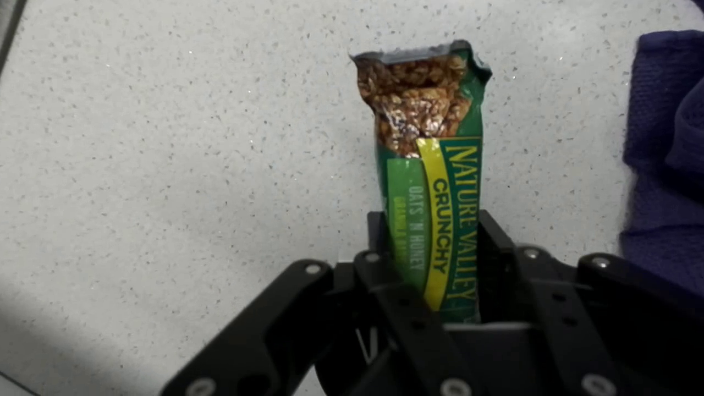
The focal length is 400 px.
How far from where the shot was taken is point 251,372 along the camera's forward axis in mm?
84

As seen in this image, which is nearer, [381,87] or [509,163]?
[381,87]

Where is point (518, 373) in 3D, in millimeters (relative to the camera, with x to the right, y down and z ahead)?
(34, 36, 83)

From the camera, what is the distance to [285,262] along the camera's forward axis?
0.28m

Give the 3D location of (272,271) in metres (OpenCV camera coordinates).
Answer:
(-0.058, 0.051, 0.284)

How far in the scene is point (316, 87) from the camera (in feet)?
0.83

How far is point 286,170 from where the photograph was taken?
267 millimetres

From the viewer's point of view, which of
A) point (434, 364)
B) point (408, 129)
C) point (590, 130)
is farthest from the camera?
point (590, 130)

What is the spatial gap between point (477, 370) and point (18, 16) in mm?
343

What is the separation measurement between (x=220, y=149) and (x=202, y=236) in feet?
0.21

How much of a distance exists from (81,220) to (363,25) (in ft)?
0.79

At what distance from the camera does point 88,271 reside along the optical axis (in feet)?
0.98

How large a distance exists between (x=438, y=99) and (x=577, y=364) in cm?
10.1

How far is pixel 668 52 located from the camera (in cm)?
22.3

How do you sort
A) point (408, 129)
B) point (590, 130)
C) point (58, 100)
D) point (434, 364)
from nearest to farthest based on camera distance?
point (434, 364) → point (408, 129) → point (590, 130) → point (58, 100)

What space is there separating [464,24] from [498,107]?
0.172 feet

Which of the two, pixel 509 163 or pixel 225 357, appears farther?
pixel 509 163

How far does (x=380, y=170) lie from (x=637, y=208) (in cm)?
18.2

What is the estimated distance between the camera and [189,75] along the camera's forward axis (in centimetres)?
26.1

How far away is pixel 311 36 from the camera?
0.25 meters

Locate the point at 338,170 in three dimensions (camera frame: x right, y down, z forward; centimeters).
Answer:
(-1.1, -1.8, 26.3)

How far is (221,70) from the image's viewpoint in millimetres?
257

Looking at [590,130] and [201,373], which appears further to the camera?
[590,130]
